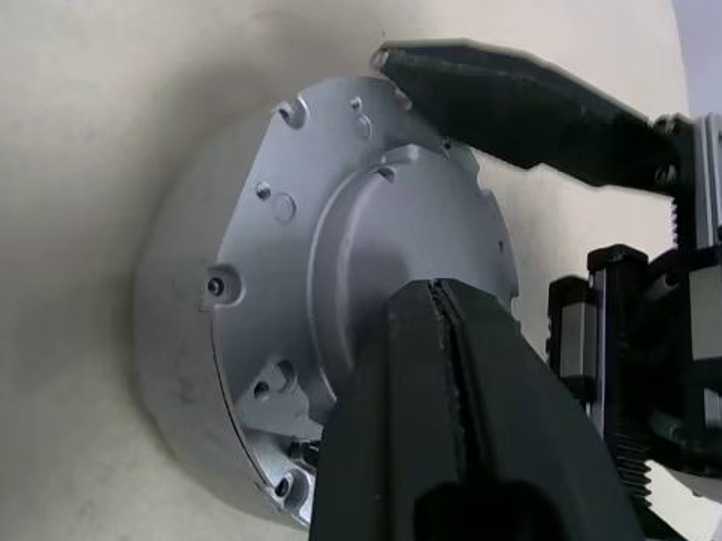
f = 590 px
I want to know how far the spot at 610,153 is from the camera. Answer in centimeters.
The depth is 14 cm.

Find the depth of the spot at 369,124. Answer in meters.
Around 0.12 m.

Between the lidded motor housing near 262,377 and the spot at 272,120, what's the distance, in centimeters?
It's about 4 cm.

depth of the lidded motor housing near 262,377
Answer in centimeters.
9 cm, roughly.

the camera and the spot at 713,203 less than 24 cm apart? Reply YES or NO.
YES

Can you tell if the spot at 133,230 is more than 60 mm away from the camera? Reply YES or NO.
YES

